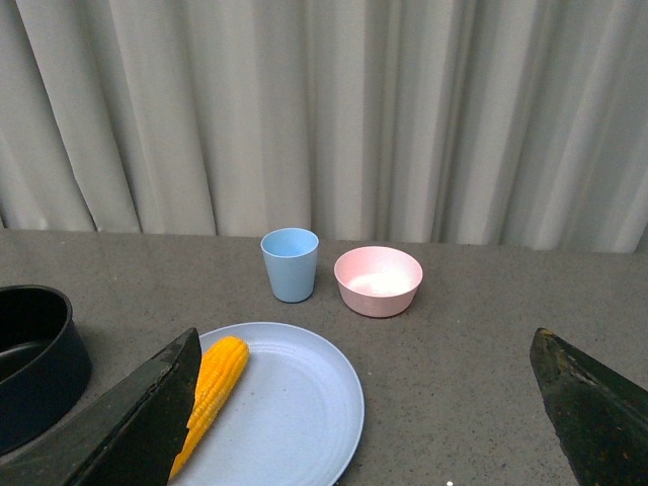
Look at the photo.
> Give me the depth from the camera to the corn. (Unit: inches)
about 16 in
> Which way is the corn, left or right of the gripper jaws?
left
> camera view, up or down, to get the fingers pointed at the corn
down
